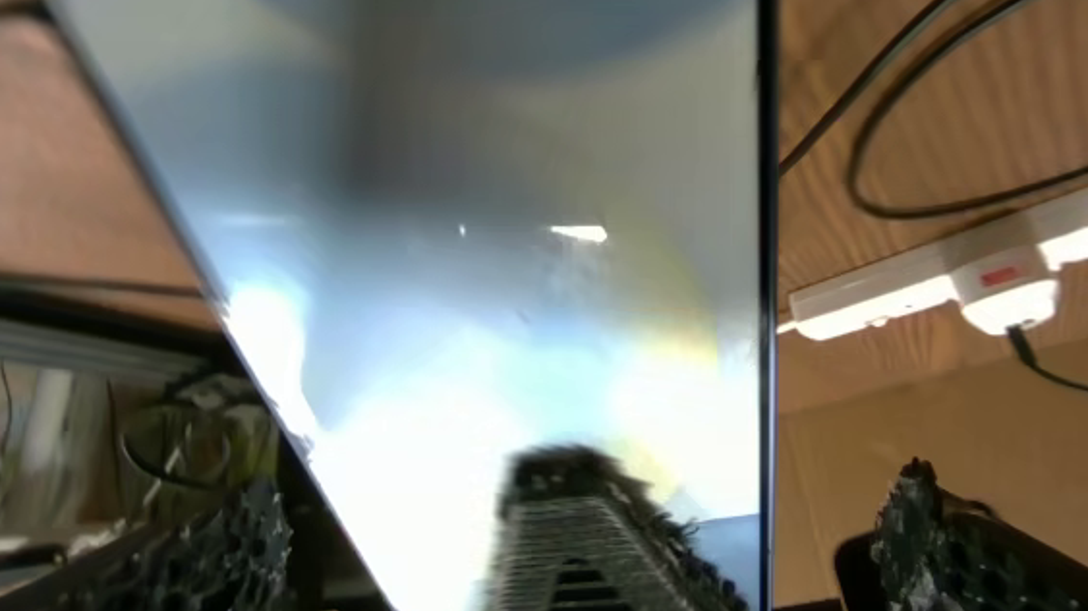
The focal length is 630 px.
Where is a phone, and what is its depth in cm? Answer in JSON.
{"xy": [445, 122], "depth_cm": 6.8}
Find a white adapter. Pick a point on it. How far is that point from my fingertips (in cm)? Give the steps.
Where the fingertips would meet: at (588, 507), depth ≈ 9.5 cm
White adapter: at (986, 267), depth ≈ 36.0 cm
Ahead = object depth - fingertip depth = 36.0 - 9.5 = 26.5 cm
Right of the fingertips ≈ 22.7 cm
Down from the fingertips ≈ -4.4 cm
Total distance = √(ahead² + right² + down²) = √(26.5² + 22.7² + (-4.4)²) = 35.2 cm
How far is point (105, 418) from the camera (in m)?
1.196
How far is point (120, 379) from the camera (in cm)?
37.0
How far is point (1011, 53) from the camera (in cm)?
24.4
